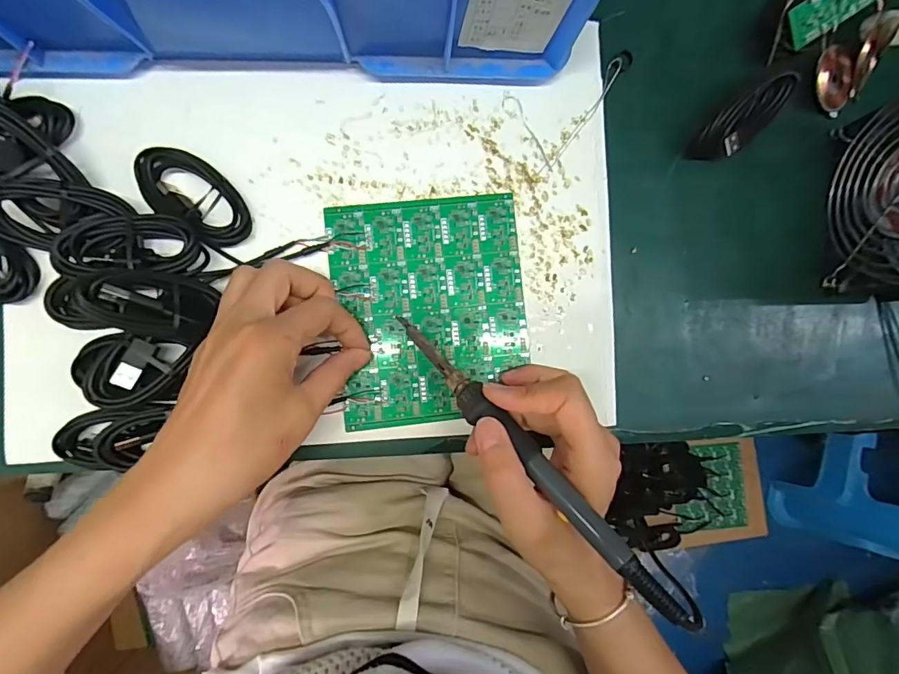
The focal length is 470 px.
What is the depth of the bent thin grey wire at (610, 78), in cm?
31.6
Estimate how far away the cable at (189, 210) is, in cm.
29.0
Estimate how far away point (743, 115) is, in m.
0.299
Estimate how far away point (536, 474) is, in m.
0.246
